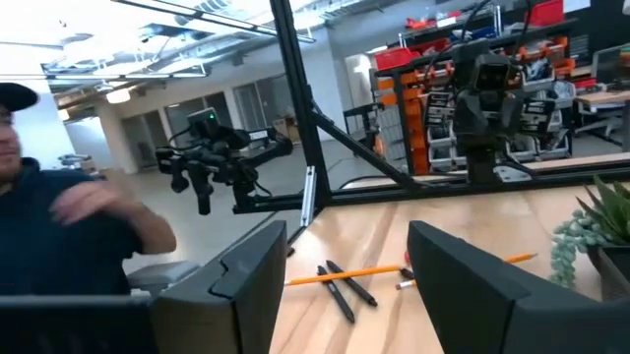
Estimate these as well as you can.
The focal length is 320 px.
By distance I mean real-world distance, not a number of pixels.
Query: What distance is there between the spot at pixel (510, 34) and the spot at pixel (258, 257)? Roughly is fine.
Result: 225 cm
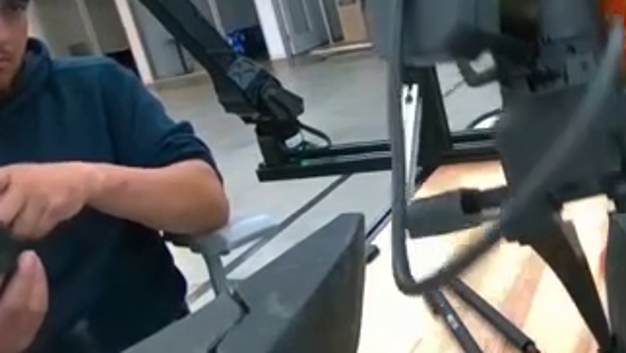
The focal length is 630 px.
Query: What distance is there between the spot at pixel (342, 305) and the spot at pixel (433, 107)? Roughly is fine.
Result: 68 cm
